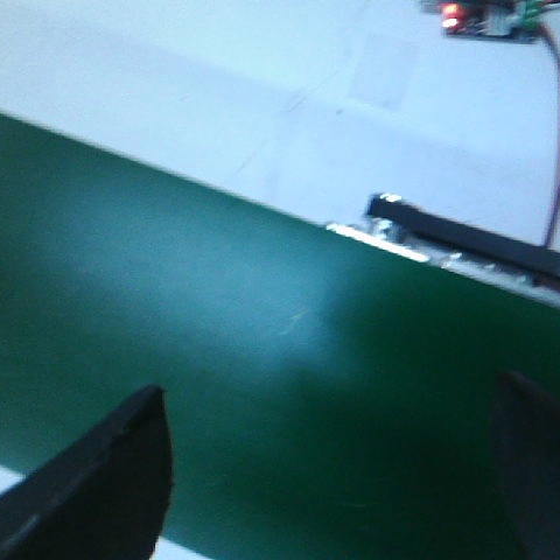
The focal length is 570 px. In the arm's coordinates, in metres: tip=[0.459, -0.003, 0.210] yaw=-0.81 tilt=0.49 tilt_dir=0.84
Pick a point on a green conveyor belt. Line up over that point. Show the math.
Green conveyor belt: pixel (324, 364)
Going straight down, the gripper lands at: (349, 383)
Offset right in the picture ≈ -0.009 m
Offset up in the picture ≈ 0.008 m
Picture right, in the arm's axes = (cos(yaw), sin(yaw)) = (cos(-0.81), sin(-0.81)) = (0.689, -0.724)
Picture up, in the arm's axes = (-sin(yaw), cos(yaw)) = (0.724, 0.689)
Move = offset right × picture right + offset up × picture up = -0.009 × (0.689, -0.724) + 0.008 × (0.724, 0.689) = (0.000, 0.012) m
New position = tip + move = (0.459, -0.003) + (0.000, 0.012) = (0.459, 0.009) m
Length of the move = √(0.000² + 0.012²) = 0.012 m
Already lined up (within 0.02 m)? 0.012 < 0.02, so yes
